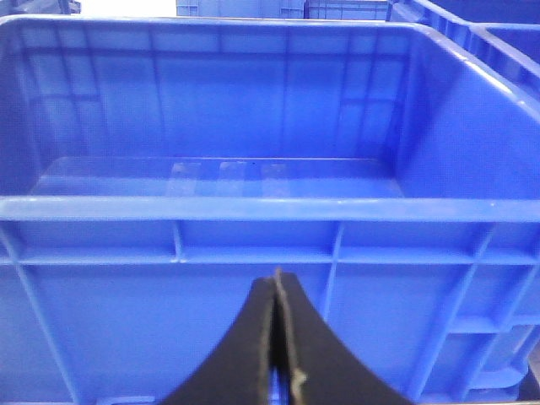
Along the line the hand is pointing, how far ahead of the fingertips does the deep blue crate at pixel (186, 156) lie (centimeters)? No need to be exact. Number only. 36
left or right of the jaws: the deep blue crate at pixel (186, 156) left
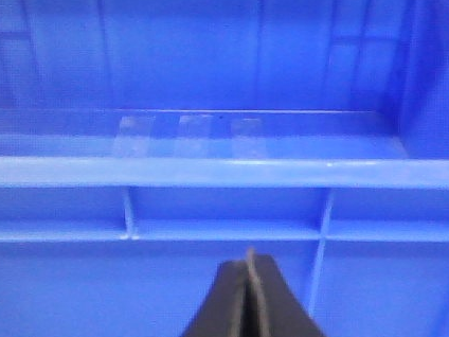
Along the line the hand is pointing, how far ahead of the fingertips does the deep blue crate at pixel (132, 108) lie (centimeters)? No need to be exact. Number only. 37
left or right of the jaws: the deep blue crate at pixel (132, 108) left
